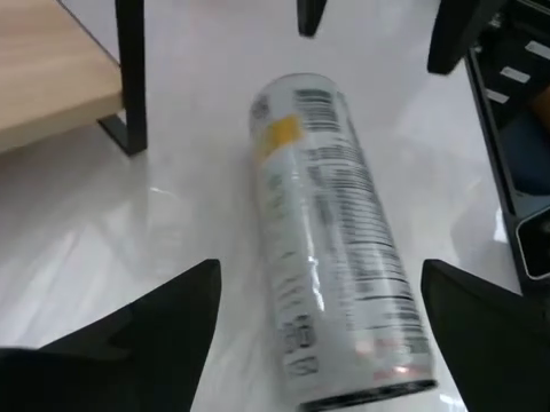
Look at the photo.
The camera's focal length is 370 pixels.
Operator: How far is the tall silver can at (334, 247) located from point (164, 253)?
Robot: ~8.5 centimetres
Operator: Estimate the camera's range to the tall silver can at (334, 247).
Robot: Approximately 14.0 centimetres.
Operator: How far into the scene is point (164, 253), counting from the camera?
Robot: 17.9 centimetres from the camera.
